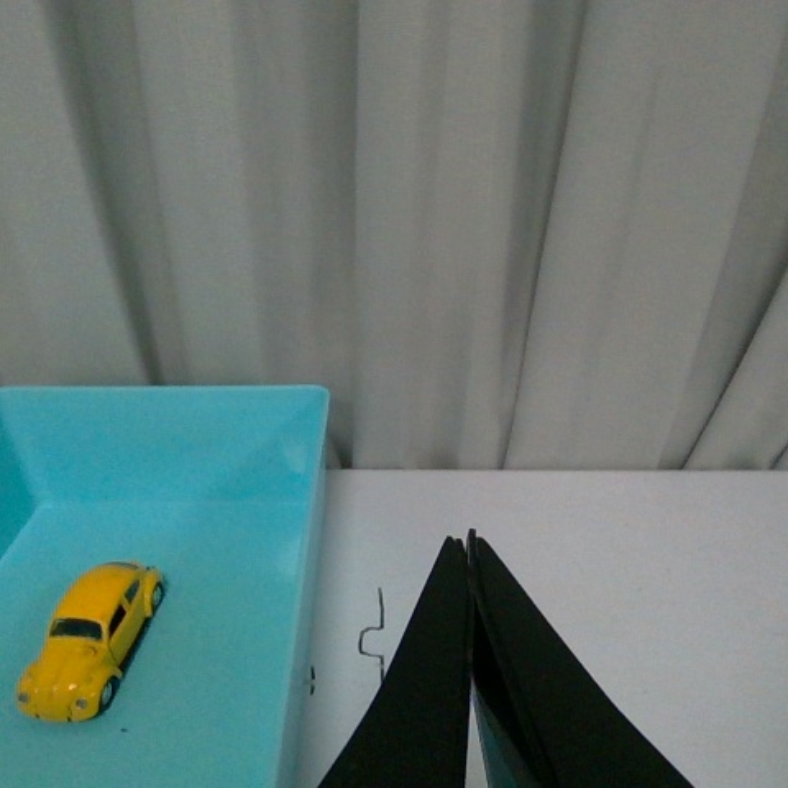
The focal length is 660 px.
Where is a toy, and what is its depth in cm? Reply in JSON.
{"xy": [104, 611], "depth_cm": 36.5}
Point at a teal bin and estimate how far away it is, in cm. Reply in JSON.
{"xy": [220, 524], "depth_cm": 48.2}
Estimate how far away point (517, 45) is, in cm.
36.3
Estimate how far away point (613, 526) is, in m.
0.49
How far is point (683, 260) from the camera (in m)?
0.43
